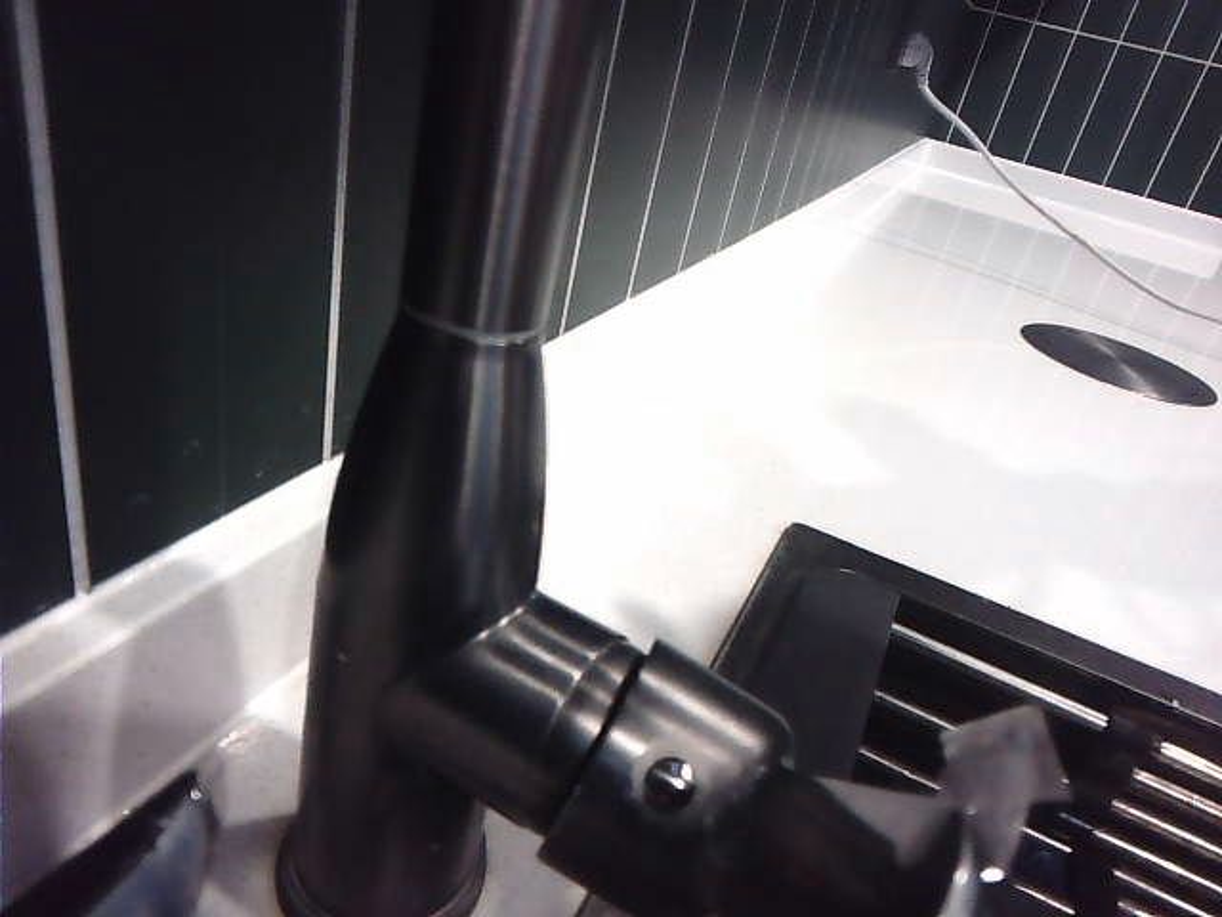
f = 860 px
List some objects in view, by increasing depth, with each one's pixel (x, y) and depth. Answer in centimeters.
- black faucet: [445, 686]; 15.3 cm
- round metal disc: [1106, 360]; 77.1 cm
- white power cable: [917, 54]; 96.4 cm

